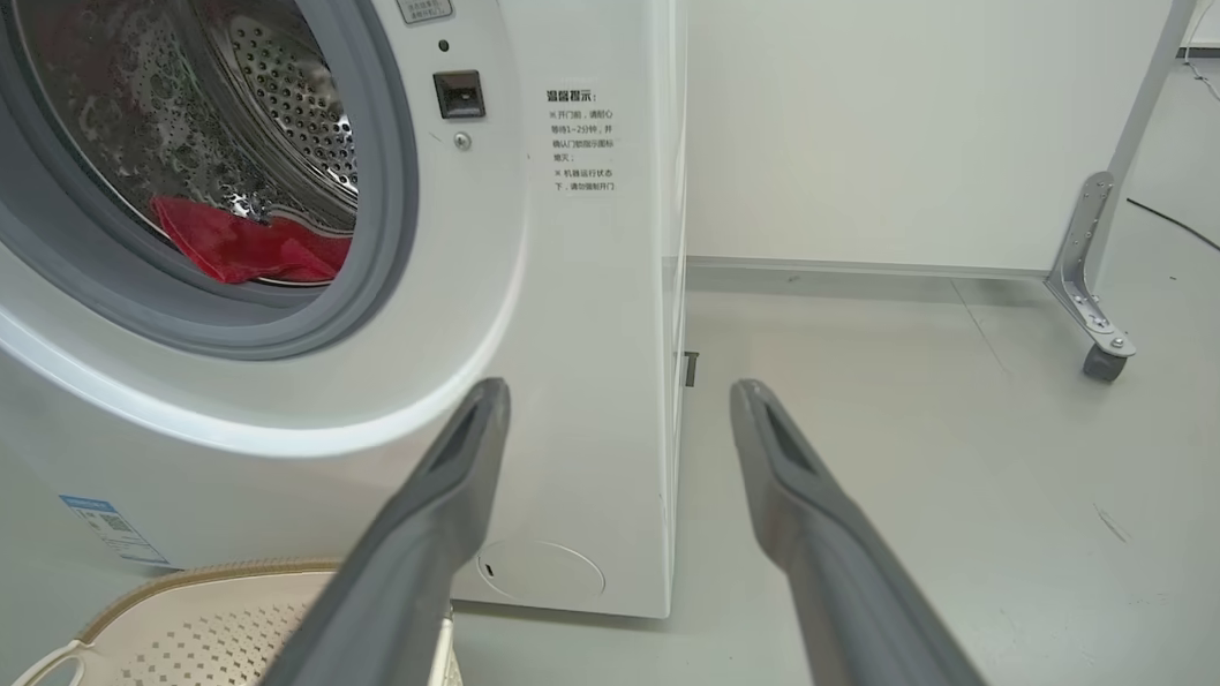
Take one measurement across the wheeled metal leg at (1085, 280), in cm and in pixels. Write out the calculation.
Actual size ≈ 24.1 cm
Edges: (1076, 203), (1098, 380)
Size in pixels = √((1098 − 1076)² + (380 − 203)²) = 178 px
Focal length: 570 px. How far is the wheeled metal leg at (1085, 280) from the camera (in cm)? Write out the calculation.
Distance from the camera = focal length × actual size / size in pixels = 570 × 24.1 / 178 = 77.2 cm
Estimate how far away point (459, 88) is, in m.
0.26
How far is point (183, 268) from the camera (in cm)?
41.8
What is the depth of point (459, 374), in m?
0.35
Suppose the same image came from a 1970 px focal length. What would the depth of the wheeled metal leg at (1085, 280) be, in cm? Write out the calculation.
Distance from the camera = focal length × actual size / size in pixels = 1970 × 24.1 / 178 = 266.7 cm
